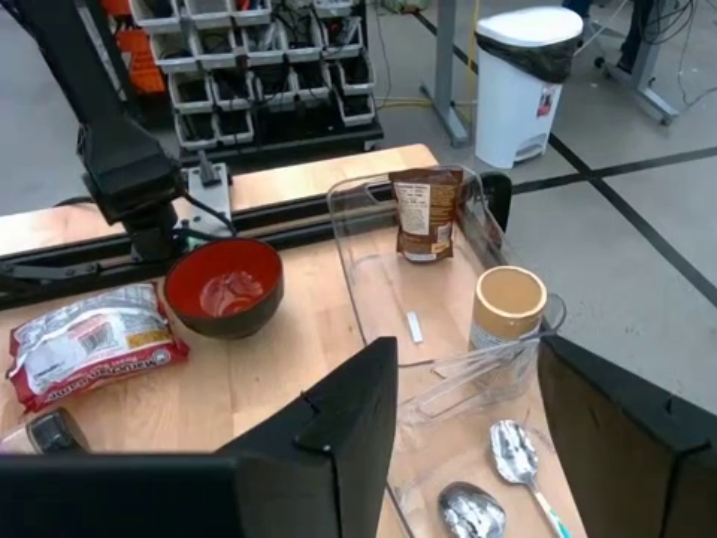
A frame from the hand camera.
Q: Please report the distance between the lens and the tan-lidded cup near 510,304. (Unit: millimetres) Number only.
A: 398
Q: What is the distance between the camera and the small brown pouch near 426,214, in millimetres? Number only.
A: 532
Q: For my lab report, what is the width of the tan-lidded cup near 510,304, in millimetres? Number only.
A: 57
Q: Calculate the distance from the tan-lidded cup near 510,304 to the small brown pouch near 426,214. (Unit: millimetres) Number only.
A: 175
